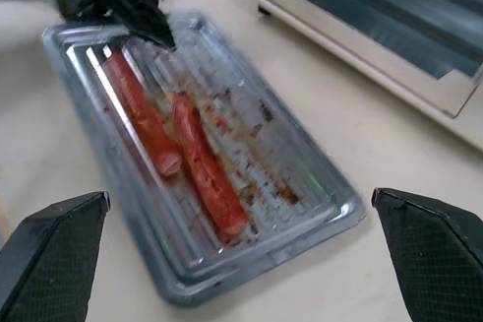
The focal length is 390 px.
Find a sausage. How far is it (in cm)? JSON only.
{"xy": [163, 151], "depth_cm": 26.8}
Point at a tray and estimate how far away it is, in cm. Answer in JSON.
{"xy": [298, 201], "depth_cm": 26.7}
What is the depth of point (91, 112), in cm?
29.0
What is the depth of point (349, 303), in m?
0.221
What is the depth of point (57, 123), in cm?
30.3
